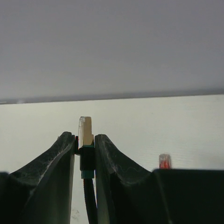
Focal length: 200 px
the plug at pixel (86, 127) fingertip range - 0.008 metres
